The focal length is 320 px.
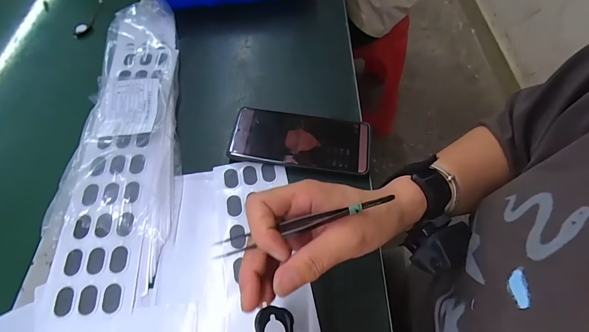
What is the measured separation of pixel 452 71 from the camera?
1.42 meters

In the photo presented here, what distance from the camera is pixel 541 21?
1.16 m

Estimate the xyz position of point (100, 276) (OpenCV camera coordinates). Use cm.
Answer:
(-18.2, 10.4, 30.4)

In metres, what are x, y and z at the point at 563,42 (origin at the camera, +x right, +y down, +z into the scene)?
(0.947, -0.437, 1.130)

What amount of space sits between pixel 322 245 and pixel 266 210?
4.4 cm

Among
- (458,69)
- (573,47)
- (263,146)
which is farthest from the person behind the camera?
(458,69)

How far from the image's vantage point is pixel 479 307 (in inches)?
9.66

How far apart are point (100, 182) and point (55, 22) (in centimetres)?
30.0

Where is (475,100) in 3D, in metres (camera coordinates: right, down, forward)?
(0.747, -0.269, 1.327)

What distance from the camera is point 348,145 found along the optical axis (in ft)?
1.24

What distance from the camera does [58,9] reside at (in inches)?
18.67

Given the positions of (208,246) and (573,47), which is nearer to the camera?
(208,246)

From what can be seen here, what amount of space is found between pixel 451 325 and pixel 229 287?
19.7 centimetres

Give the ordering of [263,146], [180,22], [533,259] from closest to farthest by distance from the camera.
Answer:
[533,259]
[263,146]
[180,22]

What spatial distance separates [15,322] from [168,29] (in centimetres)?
39.4

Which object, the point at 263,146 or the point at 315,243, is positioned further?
the point at 263,146

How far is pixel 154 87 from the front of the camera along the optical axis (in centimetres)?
38.9

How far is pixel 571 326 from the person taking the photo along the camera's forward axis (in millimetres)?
179

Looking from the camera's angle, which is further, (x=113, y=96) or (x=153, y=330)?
(x=113, y=96)

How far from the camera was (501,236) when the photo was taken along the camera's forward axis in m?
0.25

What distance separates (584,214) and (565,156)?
0.05 metres

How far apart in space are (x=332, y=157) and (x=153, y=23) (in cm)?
33.5

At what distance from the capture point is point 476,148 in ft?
1.10
